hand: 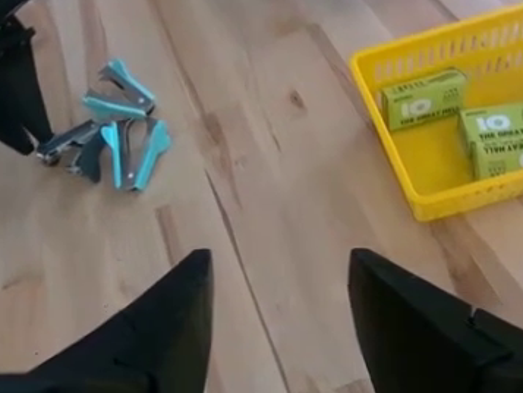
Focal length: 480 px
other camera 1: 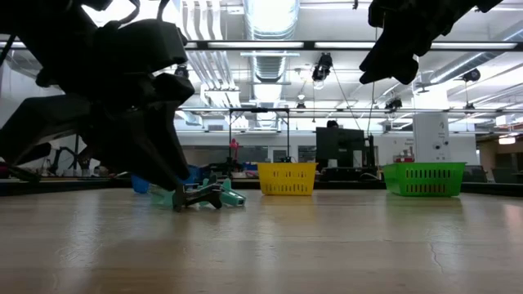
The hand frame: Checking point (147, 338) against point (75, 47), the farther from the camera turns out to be point (75, 47).
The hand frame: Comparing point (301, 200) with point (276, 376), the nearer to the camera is point (276, 376).
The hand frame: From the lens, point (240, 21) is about forty-two centimetres away.
